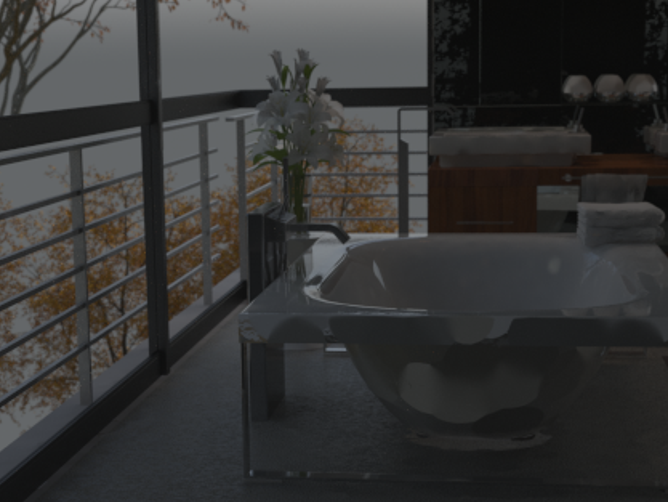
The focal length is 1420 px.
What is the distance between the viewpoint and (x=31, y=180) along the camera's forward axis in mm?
2870

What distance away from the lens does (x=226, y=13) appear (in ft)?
9.12

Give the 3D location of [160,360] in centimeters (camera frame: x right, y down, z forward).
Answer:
(-35, 22, 289)

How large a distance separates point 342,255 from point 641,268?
0.58m

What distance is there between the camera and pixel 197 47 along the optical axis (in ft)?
9.17

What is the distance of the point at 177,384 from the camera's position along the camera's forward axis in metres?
2.89

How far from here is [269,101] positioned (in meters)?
2.79

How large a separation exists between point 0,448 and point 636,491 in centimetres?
131

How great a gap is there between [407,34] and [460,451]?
83 cm

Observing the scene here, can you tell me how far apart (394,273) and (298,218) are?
22cm

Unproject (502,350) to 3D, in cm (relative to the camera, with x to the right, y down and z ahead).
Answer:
(33, 20, 280)

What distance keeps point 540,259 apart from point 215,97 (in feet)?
2.33

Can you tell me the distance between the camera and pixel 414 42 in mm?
2744

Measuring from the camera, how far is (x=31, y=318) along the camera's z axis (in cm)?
291

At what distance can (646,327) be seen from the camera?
2.76m

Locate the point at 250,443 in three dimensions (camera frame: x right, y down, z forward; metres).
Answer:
(-0.17, 0.39, 2.89)

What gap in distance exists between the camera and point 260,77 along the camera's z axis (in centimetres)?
279

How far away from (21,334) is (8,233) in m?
0.21
